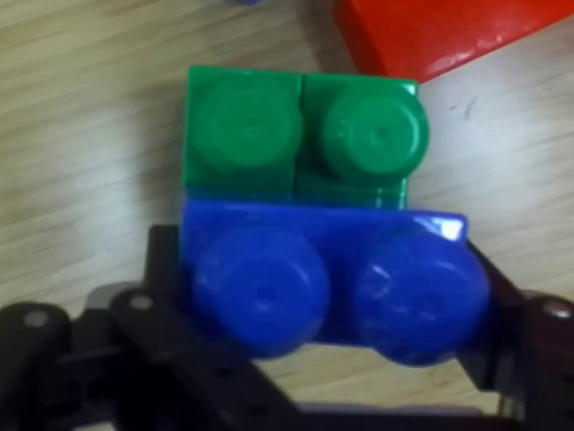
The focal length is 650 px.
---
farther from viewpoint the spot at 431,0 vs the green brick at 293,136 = The spot at 431,0
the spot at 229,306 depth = 13 centimeters
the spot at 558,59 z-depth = 27 centimeters
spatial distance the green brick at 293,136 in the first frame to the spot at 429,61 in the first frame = 9 centimeters
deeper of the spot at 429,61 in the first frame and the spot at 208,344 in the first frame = The spot at 429,61 in the first frame
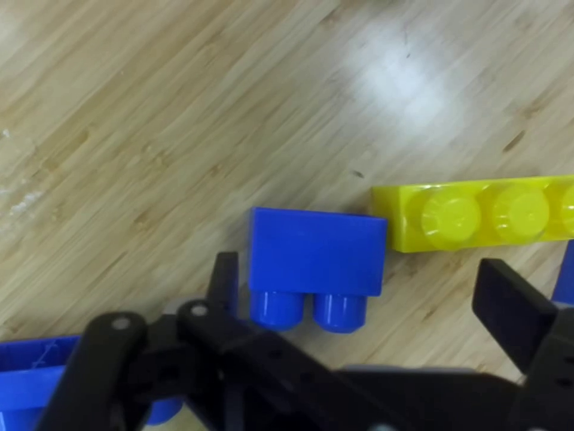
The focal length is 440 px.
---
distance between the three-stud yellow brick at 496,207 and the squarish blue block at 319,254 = 8 centimeters
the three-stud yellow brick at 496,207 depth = 19 centimeters
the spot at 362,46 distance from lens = 23 centimeters
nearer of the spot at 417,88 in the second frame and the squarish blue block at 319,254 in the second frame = The squarish blue block at 319,254 in the second frame
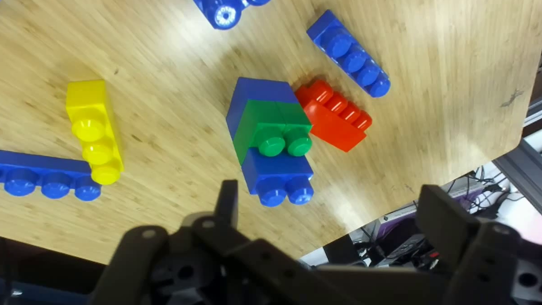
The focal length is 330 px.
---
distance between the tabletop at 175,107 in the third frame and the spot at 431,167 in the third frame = 52 centimeters
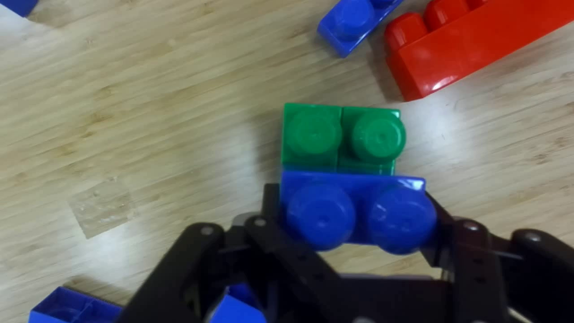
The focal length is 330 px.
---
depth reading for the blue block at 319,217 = 13 centimeters
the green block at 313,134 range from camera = 16 centimeters
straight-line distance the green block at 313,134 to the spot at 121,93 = 18 centimeters
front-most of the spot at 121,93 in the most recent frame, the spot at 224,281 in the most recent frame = The spot at 224,281 in the most recent frame
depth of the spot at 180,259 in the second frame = 23 centimeters
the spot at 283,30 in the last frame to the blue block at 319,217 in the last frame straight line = 18 centimeters
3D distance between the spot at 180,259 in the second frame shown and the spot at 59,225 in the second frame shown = 6 centimeters
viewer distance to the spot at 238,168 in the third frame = 49 centimeters
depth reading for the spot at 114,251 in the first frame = 26 centimeters
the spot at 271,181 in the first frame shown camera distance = 17 centimeters
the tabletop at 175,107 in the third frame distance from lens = 37 centimeters
